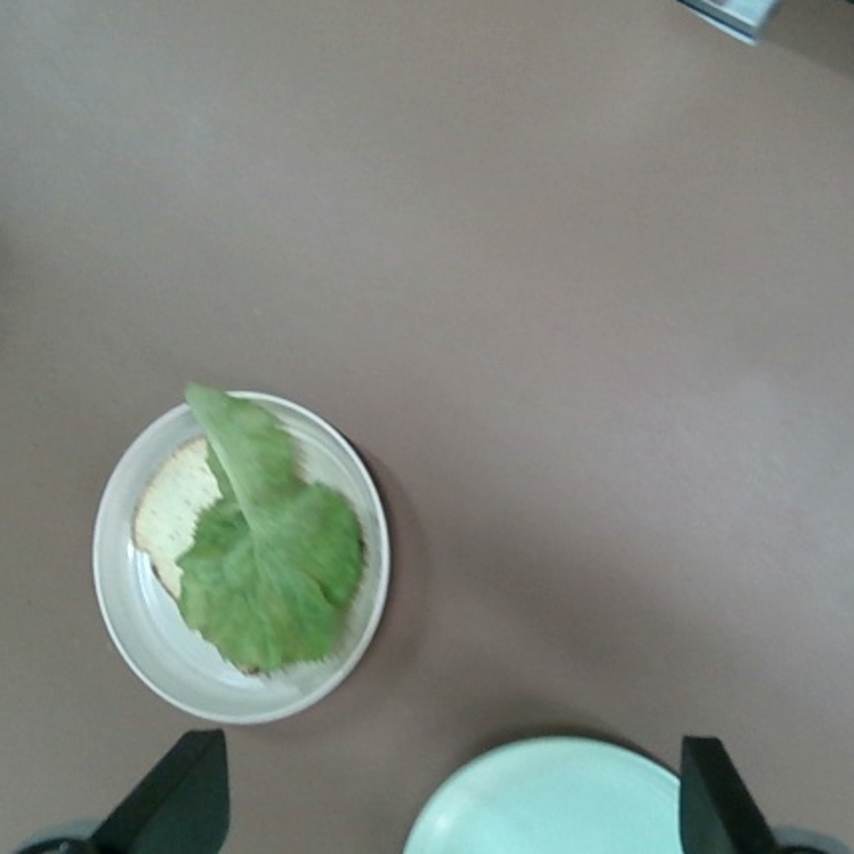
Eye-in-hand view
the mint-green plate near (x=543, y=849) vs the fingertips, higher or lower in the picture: Lower.
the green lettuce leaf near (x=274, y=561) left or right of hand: Left.
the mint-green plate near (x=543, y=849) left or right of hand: Right.
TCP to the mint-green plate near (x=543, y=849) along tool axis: 0.250 m.
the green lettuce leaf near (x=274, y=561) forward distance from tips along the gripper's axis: 0.284 m.
